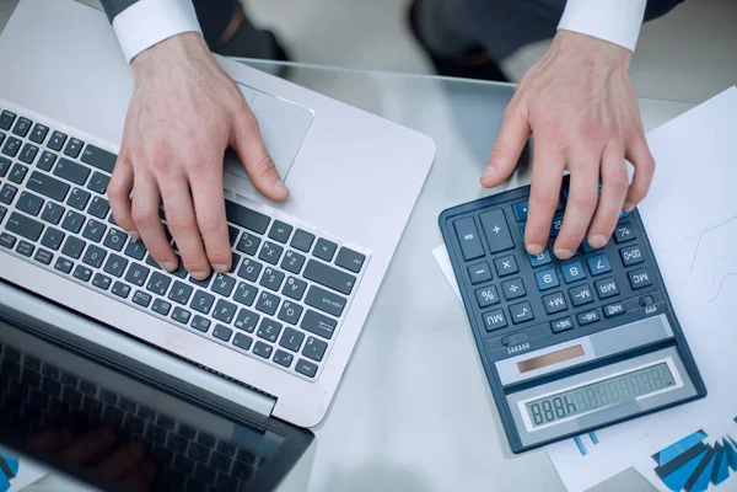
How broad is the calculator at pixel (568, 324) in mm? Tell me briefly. 164 millimetres, roughly.
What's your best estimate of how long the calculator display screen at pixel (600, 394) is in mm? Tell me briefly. Roughly 109 millimetres at its longest.
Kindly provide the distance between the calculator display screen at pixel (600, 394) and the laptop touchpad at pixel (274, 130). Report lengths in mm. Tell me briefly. roughly 313 millimetres
